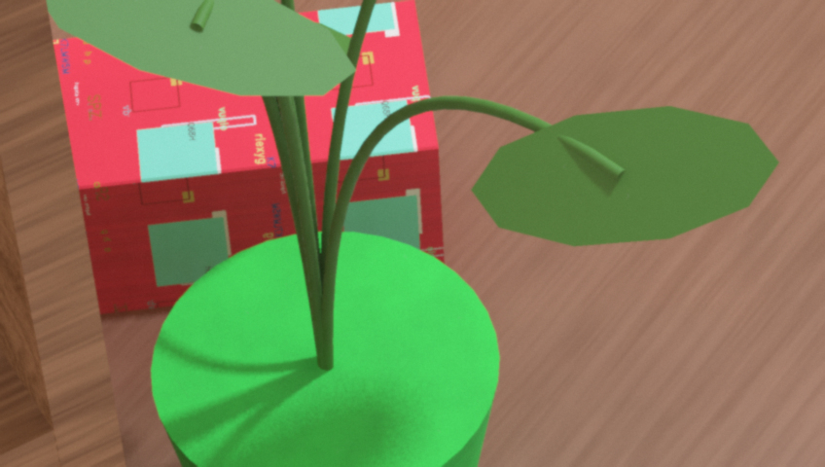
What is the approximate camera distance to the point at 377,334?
1173 mm

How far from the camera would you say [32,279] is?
0.854 m

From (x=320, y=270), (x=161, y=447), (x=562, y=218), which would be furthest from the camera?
(x=161, y=447)

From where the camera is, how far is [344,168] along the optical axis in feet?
4.176

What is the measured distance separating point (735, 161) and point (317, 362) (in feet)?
0.878

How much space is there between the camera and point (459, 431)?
1145mm

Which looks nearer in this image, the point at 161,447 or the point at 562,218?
the point at 562,218

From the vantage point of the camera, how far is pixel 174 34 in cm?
93.2

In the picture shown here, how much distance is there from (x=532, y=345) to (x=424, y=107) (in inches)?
12.20

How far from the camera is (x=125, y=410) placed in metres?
1.290

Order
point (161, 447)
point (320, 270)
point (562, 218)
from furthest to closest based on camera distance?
point (161, 447) > point (320, 270) > point (562, 218)

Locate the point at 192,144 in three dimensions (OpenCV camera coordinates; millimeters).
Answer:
(-81, -33, 1275)

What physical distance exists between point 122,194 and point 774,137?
0.267 m

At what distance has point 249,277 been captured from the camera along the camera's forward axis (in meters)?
1.192

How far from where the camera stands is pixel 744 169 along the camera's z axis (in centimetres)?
93.1

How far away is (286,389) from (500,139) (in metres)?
0.241

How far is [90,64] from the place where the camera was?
4.277 ft

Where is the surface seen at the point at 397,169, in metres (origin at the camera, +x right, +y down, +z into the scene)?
(-0.006, -0.023, 1.277)

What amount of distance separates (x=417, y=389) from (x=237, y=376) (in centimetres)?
6.1

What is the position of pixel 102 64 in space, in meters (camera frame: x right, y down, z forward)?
(-0.116, -0.063, 1.303)

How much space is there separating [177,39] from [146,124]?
1.160ft

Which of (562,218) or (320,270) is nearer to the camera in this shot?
(562,218)
